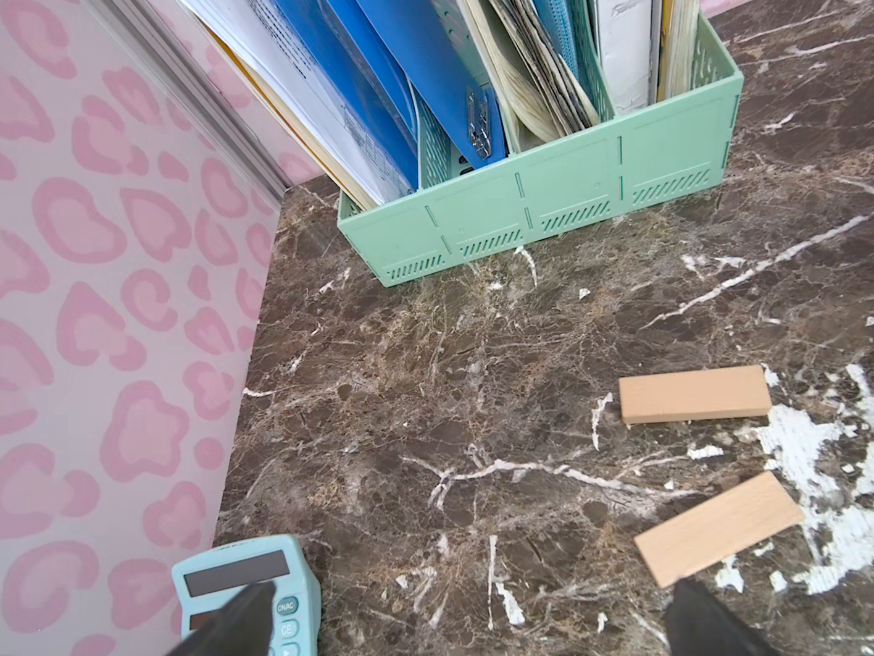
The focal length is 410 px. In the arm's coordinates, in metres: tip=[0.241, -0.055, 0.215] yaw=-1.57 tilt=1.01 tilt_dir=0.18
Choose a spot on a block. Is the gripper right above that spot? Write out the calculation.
Block: pixel (748, 513)
Spot straight below the gripper: (560, 616)
Offset right in the picture ~ 0.118 m
Offset up in the picture ~ 0.048 m
Picture right, in the arm's axes = (cos(yaw), sin(yaw)) = (cos(-1.57), sin(-1.57)) = (0.001, -1.000)
Picture up, in the arm's axes = (-sin(yaw), cos(yaw)) = (1.000, 0.001)
Move = offset right * picture right + offset up * picture up = 0.118 * (0.001, -1.000) + 0.048 * (1.000, 0.001) = (0.048, -0.118) m
New position = tip + move = (0.241, -0.055) + (0.048, -0.118) = (0.289, -0.173) m
Length of the move = sqrt(0.048**2 + (-0.118)**2) = 0.127 m
Lined up (within 0.02 m)? 0.127 >= 0.02, so no
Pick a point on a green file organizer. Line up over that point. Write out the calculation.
Green file organizer: pixel (653, 155)
Spot straight below the gripper: (560, 616)
Offset right in the picture ~ 0.114 m
Offset up in the picture ~ 0.297 m
Picture right, in the arm's axes = (cos(yaw), sin(yaw)) = (cos(-1.57), sin(-1.57)) = (0.001, -1.000)
Picture up, in the arm's axes = (-sin(yaw), cos(yaw)) = (1.000, 0.001)
Move = offset right * picture right + offset up * picture up = 0.114 * (0.001, -1.000) + 0.297 * (1.000, 0.001) = (0.297, -0.114) m
New position = tip + move = (0.241, -0.055) + (0.297, -0.114) = (0.538, -0.169) m
Length of the move = sqrt(0.297**2 + (-0.114)**2) = 0.318 m
Lined up to begin with (within 0.02 m)? 0.318 >= 0.02, so no
